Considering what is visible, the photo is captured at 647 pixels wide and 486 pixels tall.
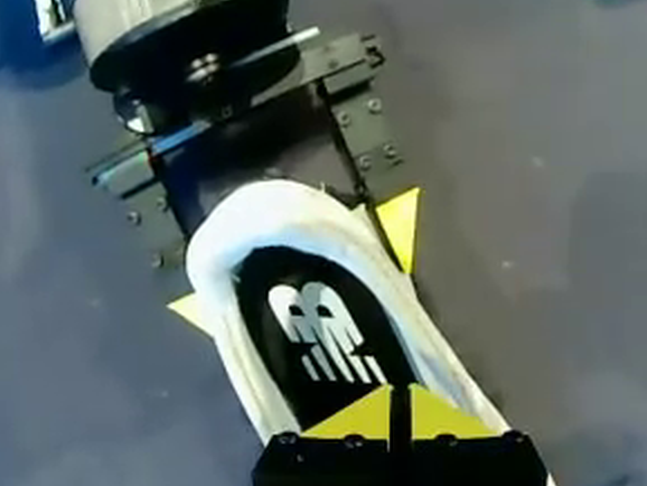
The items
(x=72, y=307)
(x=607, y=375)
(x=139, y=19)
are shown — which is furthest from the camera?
(x=72, y=307)

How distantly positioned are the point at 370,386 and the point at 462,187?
116 millimetres

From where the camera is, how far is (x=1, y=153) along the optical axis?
26.5 cm

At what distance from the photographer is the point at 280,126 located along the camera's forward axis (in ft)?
0.825

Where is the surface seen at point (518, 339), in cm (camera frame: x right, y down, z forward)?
(10.3, 5.3, 23.5)

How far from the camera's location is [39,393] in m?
0.251

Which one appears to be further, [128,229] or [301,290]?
[128,229]

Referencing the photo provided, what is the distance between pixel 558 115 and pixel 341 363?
18.5 centimetres

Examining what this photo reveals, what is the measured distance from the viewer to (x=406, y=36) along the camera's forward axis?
252 millimetres

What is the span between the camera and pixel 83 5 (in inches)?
4.40

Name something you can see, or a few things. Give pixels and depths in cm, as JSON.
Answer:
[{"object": "black insole", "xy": [312, 330], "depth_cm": 20.4}]

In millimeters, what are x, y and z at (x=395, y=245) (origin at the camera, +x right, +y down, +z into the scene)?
(31, 1, 202)

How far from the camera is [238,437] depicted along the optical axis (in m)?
0.241

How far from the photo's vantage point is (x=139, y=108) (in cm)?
18.3

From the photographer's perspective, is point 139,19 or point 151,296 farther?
point 151,296

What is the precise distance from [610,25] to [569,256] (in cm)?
16.0

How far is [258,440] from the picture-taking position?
24.0 centimetres

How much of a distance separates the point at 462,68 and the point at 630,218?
135 mm
